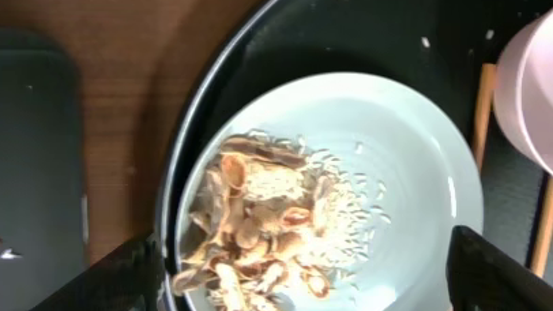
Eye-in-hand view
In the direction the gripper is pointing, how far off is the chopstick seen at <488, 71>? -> 0.198 meters
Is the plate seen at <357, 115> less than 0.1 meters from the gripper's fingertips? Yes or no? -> no
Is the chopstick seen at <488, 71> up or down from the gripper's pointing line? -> down
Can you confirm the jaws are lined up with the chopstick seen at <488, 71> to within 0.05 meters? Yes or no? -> no
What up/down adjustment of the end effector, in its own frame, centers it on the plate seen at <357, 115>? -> 0.058 meters down
